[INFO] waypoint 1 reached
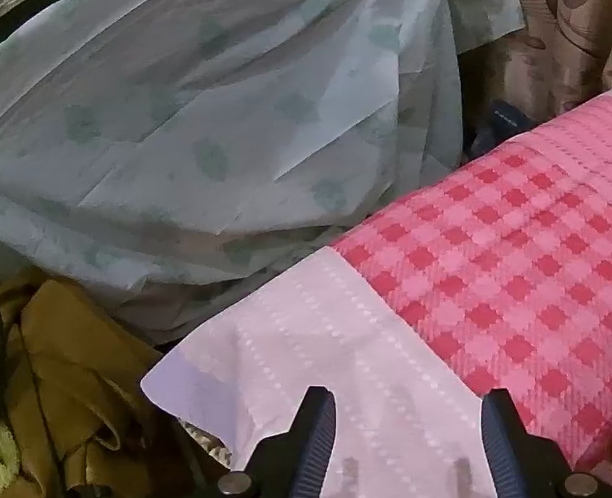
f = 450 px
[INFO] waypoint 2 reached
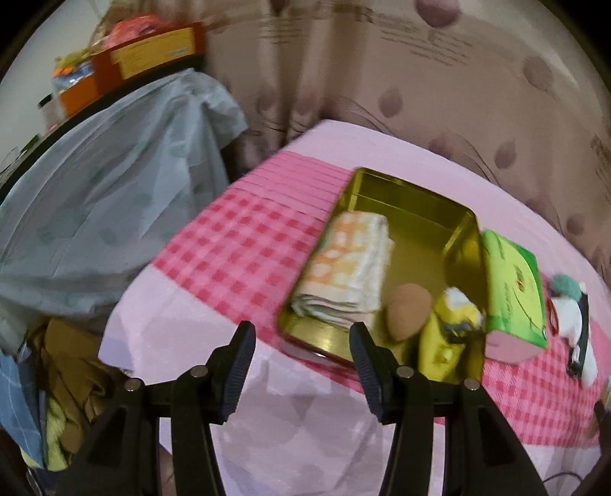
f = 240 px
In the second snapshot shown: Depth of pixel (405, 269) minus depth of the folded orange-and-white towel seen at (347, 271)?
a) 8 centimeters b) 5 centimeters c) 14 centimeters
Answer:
b
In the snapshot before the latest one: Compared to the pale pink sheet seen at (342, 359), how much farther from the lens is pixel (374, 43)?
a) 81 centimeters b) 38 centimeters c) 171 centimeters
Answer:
b
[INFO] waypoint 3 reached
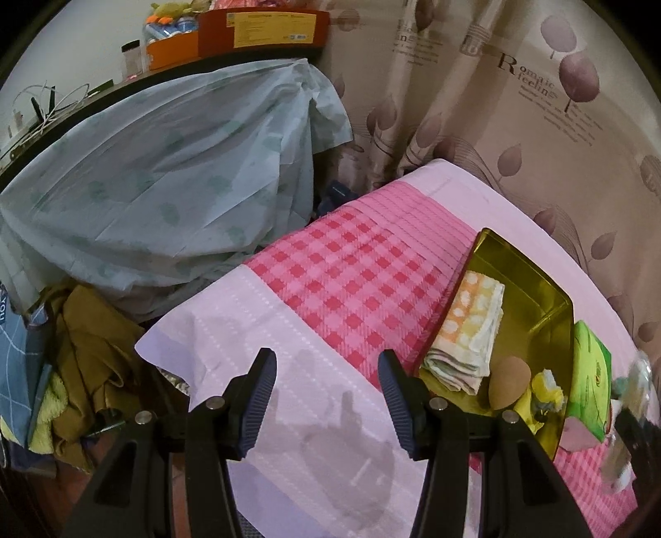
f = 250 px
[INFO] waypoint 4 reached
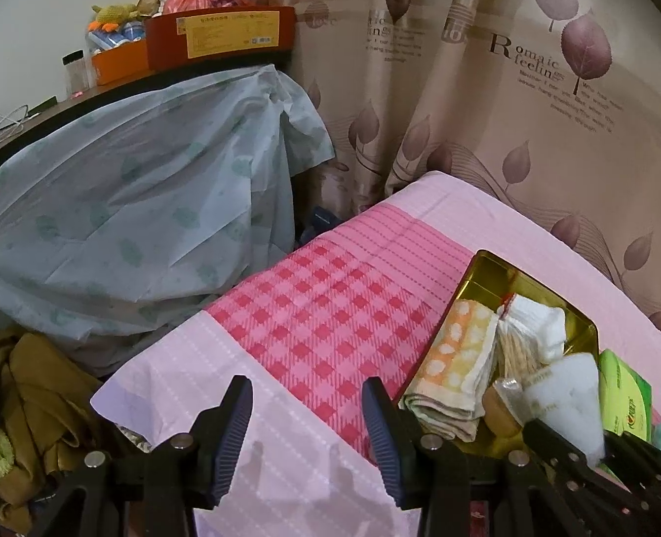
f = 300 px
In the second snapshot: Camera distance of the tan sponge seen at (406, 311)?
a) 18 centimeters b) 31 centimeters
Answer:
a
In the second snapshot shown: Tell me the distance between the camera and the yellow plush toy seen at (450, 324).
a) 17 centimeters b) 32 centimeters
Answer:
a
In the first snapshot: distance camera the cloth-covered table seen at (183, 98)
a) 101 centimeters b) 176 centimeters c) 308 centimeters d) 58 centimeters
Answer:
d
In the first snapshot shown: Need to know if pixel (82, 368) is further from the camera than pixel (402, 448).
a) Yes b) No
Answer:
a
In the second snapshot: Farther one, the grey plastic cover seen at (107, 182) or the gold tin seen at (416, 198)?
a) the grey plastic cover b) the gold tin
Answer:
a
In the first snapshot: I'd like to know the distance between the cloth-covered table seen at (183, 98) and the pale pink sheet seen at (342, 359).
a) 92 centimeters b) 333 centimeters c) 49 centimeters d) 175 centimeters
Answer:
c
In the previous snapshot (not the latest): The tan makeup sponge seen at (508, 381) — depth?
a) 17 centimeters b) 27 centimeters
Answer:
a
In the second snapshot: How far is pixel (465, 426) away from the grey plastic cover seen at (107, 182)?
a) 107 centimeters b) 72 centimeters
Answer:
b
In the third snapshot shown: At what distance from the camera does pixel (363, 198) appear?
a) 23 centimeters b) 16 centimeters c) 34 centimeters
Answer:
c
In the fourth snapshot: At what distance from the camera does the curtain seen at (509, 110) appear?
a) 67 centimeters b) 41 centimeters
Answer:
b
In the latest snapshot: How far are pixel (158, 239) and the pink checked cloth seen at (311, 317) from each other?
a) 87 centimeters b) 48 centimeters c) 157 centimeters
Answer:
b
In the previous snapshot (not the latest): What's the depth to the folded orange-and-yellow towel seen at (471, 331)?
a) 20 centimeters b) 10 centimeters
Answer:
a
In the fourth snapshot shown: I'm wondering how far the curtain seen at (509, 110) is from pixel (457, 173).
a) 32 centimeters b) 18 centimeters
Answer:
b
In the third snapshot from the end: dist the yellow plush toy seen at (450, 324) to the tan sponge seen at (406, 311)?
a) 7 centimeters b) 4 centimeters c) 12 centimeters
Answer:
b
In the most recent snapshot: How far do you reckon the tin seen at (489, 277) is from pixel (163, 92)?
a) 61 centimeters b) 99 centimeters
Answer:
a
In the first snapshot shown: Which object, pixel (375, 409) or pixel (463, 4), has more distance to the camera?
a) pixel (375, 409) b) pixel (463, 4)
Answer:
b
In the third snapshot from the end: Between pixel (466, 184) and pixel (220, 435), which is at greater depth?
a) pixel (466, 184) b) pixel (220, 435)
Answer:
a
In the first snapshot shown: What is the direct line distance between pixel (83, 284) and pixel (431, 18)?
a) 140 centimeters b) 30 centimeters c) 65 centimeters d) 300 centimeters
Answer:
c
